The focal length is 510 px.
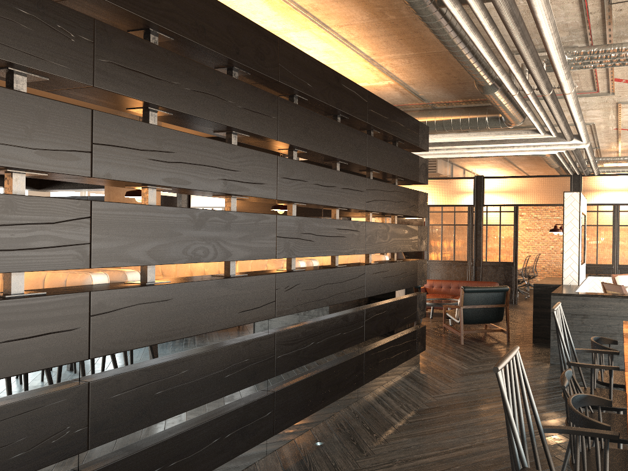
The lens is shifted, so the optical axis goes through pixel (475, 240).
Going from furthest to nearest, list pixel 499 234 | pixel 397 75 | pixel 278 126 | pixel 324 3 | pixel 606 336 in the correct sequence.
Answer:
1. pixel 499 234
2. pixel 606 336
3. pixel 397 75
4. pixel 324 3
5. pixel 278 126

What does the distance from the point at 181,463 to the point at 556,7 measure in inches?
144

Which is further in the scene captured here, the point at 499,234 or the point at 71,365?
the point at 499,234

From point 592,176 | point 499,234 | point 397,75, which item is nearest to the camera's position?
point 397,75

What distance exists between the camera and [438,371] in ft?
18.2

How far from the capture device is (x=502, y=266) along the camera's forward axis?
37.6ft

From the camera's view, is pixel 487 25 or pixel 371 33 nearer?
pixel 487 25

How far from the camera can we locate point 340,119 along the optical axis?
4.35 m

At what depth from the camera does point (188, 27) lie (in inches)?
104

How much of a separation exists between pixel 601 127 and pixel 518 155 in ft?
4.31

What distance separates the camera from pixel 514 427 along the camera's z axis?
1.64 m

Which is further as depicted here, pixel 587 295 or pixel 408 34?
pixel 587 295

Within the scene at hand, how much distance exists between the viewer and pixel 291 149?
12.0ft

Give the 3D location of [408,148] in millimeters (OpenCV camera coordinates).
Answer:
(-761, -1039, 5768)

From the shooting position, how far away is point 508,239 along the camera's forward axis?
450 inches

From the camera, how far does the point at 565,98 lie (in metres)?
4.56

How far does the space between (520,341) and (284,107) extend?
4839 millimetres

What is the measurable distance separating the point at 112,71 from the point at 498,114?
164 inches

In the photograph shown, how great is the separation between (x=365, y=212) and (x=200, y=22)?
2.30m

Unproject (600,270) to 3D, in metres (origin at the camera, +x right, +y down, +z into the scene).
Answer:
(2.66, 0.63, 10.89)

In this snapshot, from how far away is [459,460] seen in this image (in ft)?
10.9

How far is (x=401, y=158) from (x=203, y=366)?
2.97 metres

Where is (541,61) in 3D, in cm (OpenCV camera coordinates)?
(53, -146, 414)
